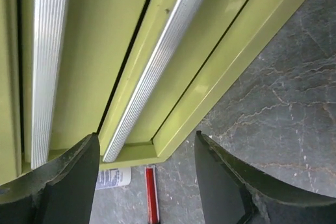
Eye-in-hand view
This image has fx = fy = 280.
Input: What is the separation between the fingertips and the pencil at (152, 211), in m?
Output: 0.202
